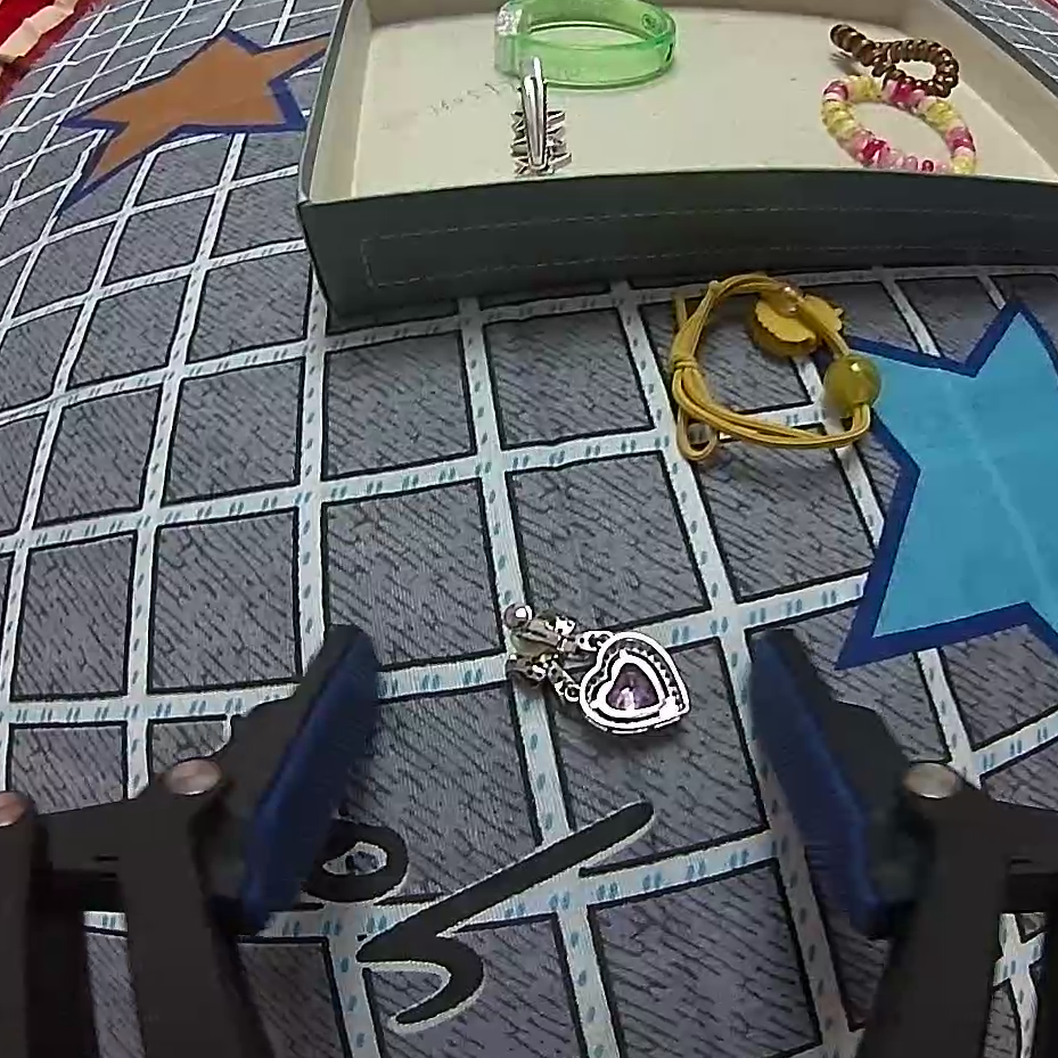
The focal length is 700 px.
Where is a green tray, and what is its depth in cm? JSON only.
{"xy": [739, 232], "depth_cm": 16.6}
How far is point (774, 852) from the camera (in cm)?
10.3
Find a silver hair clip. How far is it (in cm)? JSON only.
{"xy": [536, 119], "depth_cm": 20.2}
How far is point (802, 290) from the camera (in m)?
0.18
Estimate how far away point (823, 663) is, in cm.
12.2
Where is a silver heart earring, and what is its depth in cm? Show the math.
Location: (608, 673)
Edge pixels: (509, 655), (690, 697)
Span in the image = √((690 - 509)² + (697 - 655)²) = 186 px
True span ≈ 3.3 cm
Distance = focal length × true span / span in the image = 700 × 3.3 / 186 = 12.4 cm
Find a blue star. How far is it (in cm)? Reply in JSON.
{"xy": [1013, 500], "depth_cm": 14.2}
